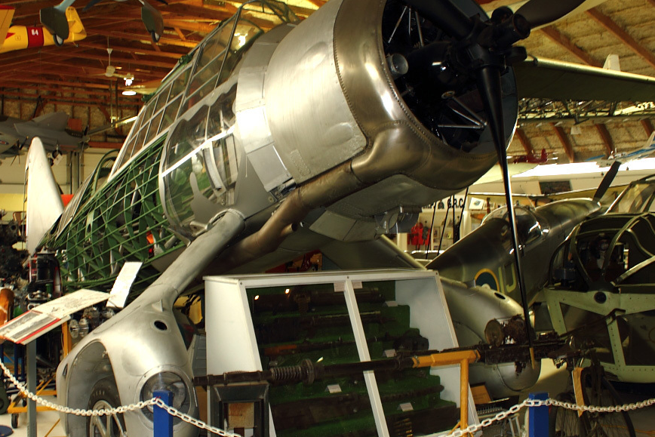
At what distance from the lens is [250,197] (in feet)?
12.9

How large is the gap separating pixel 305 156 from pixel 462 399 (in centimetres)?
161

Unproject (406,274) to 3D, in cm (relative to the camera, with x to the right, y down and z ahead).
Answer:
(55, 39, 434)

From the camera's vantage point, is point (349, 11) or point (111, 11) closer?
point (349, 11)

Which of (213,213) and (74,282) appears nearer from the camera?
(213,213)

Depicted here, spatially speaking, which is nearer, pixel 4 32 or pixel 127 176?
pixel 127 176

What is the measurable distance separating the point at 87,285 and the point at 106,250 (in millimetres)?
550

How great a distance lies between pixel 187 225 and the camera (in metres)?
4.38

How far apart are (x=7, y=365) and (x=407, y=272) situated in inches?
183

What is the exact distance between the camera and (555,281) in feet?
18.9

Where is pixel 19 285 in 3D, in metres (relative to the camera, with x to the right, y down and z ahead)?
(-3.40, 0.74, 6.48)

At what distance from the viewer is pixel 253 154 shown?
377 cm

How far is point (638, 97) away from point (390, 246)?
5285mm

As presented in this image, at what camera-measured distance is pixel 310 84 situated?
3407 mm

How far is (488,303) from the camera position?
4.99 m

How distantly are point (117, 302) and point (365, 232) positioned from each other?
69.2 inches

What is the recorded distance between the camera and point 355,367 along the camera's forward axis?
3178 millimetres

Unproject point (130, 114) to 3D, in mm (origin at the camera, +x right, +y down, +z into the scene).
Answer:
(-9641, -5086, 28864)

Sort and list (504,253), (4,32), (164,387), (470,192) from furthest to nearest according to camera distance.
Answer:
(470,192) → (4,32) → (504,253) → (164,387)

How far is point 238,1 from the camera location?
14871 mm

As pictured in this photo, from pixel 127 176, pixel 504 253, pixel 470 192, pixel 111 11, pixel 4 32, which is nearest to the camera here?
pixel 127 176

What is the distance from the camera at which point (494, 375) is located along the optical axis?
487 centimetres

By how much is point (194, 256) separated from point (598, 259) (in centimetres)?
392
